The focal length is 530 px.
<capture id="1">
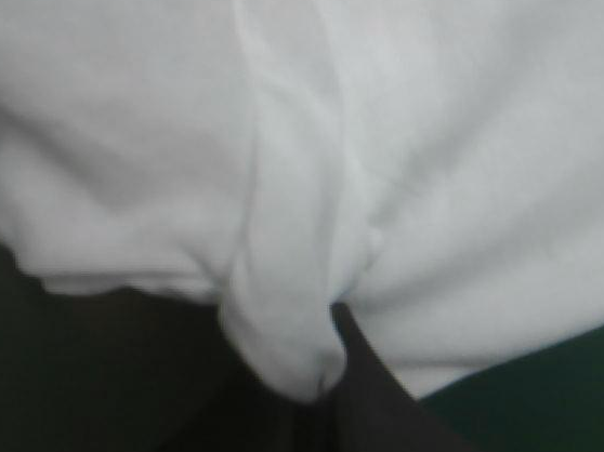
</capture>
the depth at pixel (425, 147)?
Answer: 0.098 m
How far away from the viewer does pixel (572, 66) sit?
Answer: 0.097 m
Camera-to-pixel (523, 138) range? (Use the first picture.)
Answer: 0.101 m
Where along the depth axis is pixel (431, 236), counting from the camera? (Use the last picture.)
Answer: 0.103 m
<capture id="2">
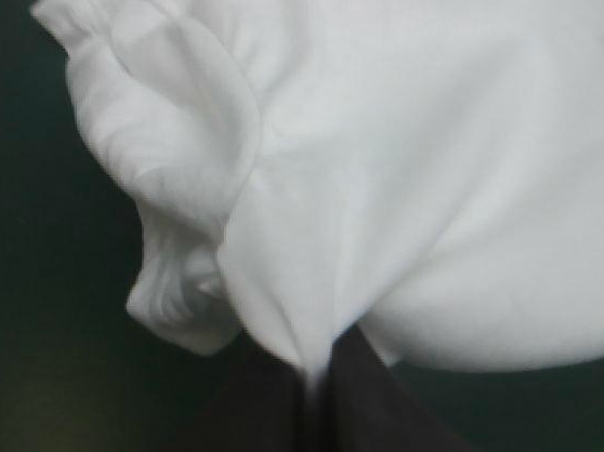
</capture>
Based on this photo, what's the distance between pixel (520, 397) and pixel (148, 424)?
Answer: 0.180 m
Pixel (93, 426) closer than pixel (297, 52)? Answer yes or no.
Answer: No
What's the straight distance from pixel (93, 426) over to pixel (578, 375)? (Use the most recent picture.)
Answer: 0.237 m
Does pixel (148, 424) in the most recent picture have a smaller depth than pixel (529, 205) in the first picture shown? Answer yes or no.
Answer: No
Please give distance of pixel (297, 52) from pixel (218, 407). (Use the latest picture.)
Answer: 0.161 m
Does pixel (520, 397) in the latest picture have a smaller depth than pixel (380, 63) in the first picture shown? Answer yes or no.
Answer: No
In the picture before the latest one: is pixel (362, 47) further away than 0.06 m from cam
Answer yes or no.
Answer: Yes
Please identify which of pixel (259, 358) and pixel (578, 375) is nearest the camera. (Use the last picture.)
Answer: Pixel (259, 358)
